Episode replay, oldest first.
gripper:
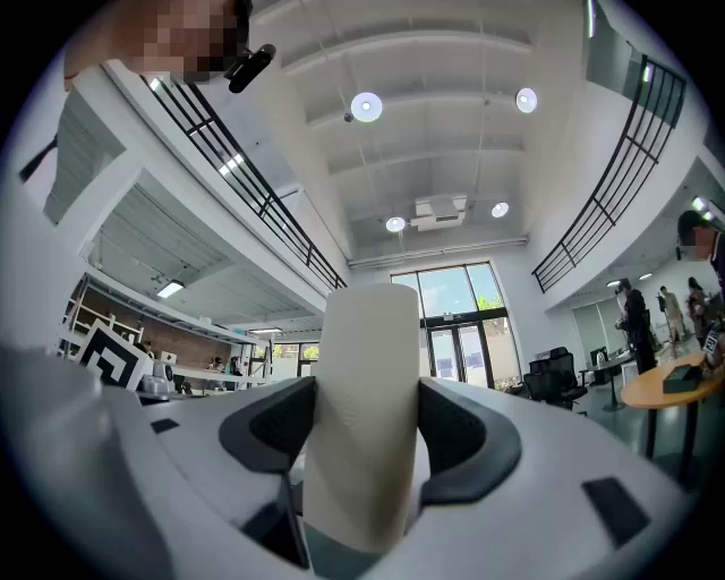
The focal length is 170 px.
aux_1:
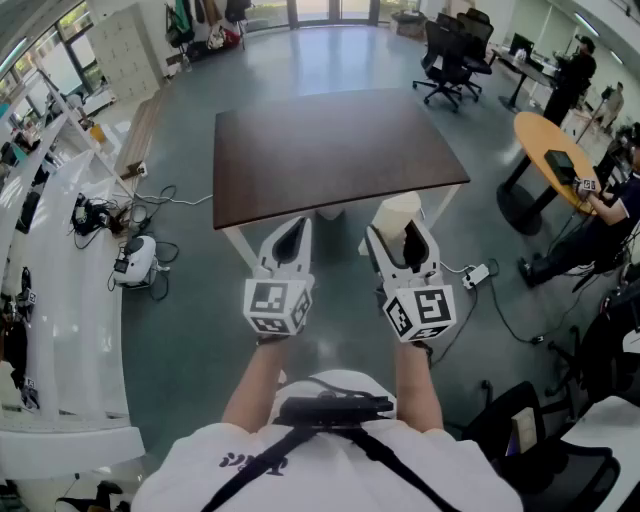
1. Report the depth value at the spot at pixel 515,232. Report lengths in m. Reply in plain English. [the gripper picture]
The camera sees the spot at pixel 515,232 at a depth of 4.86 metres.
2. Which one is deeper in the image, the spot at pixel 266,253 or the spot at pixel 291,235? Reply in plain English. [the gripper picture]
Of the spot at pixel 291,235 and the spot at pixel 266,253, the more remote from the camera is the spot at pixel 291,235.
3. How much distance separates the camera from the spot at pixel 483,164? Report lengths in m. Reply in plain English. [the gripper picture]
The depth of the spot at pixel 483,164 is 3.75 metres.
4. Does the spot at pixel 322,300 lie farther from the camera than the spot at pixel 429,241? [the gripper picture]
no
